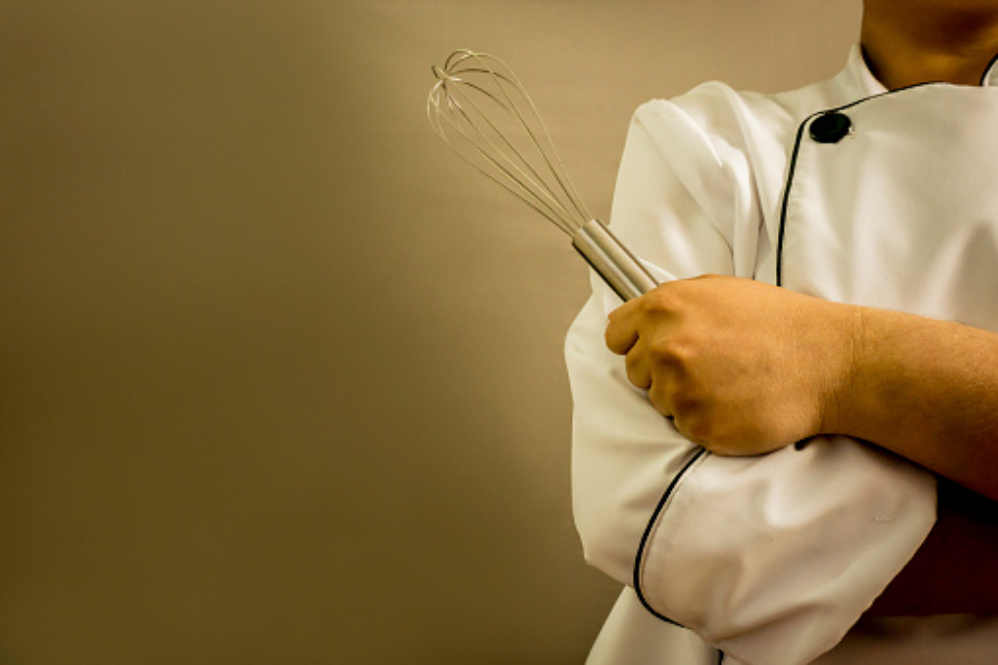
Let's figure out how wide the whisk handle seen at (612,261) is. In centimetres, please. A rough figure will do. Answer: 2 centimeters
The whisk handle seen at (612,261) — depth? In centimetres, please. A rough figure will do. Answer: 58 centimeters
